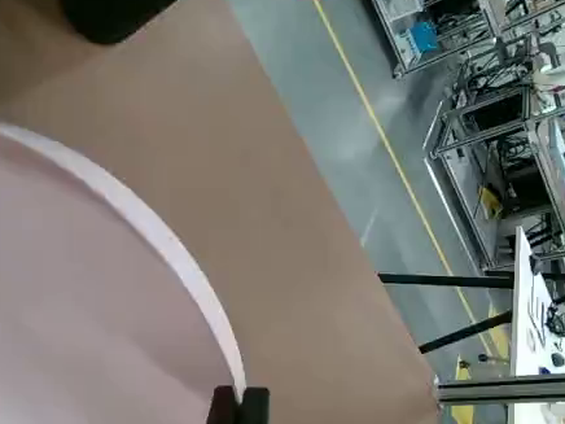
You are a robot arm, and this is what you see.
> Report the depth value at pixel column 80, row 20. Answer in mm. Format: JSON
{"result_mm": 540}
> Report the depth value at pixel column 220, row 377. Answer in mm. Format: JSON
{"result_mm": 159}
> Report the depth value at pixel column 149, row 422. Answer in mm. Format: JSON
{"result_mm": 185}
> Report the depth value at pixel column 113, row 239. Answer in mm. Format: JSON
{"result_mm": 150}
> Report the depth value at pixel column 227, row 362. Answer in mm. Format: JSON
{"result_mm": 140}
